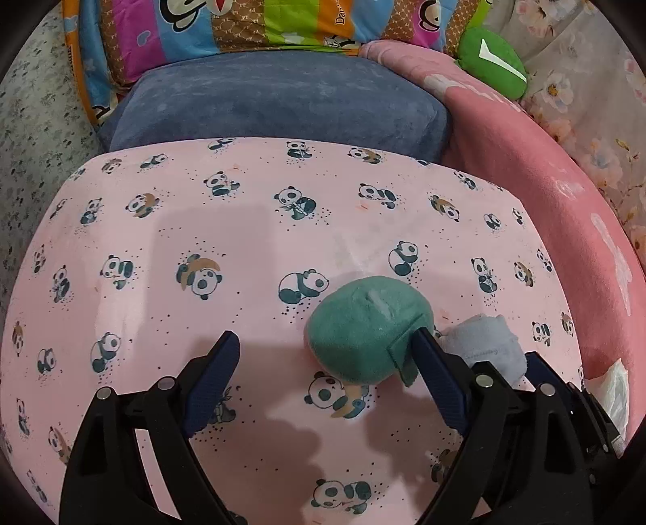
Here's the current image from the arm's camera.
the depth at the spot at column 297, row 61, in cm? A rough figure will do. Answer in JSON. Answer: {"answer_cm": 48}
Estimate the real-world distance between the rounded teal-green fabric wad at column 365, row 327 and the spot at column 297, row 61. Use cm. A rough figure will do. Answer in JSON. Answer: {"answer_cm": 66}
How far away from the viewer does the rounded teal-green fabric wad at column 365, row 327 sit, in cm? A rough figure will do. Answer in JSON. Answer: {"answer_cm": 12}
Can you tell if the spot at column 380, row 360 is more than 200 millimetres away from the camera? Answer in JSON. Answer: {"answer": false}
